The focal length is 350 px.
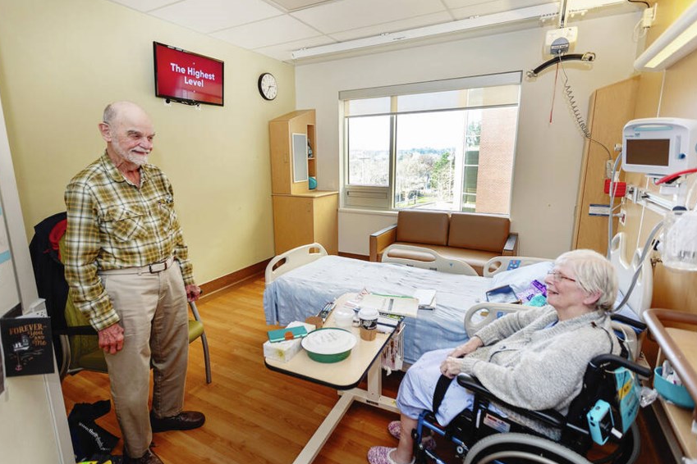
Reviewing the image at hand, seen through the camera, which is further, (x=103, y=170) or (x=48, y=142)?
(x=48, y=142)

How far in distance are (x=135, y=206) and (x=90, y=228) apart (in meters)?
0.19

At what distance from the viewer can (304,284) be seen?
2421mm

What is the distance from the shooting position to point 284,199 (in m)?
4.33

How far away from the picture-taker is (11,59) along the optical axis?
6.77ft

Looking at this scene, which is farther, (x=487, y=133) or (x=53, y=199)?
(x=487, y=133)

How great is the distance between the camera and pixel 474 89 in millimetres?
3762

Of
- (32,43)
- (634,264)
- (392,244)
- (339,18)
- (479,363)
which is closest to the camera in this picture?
(479,363)

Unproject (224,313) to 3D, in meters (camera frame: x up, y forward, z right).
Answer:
(-0.77, 3.25, -1.17)

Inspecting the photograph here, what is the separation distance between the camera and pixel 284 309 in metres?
2.50

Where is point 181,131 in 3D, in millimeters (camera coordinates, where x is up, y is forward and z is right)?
(934, 3183, -1548)

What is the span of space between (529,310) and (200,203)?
3.04 meters

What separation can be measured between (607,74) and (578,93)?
0.25 m

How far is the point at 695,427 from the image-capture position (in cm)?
91

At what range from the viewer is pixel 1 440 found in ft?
3.77

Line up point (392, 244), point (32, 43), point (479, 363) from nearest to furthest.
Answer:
point (479, 363) < point (32, 43) < point (392, 244)

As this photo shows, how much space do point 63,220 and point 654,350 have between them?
319 cm

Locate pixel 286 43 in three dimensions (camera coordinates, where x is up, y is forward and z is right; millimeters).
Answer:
(2006, 3640, -662)

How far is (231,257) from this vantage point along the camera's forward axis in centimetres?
388

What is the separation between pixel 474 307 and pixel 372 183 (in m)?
3.00

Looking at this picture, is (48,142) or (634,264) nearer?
(634,264)

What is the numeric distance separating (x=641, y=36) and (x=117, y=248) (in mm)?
4047

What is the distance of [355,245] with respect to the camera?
4.71 meters
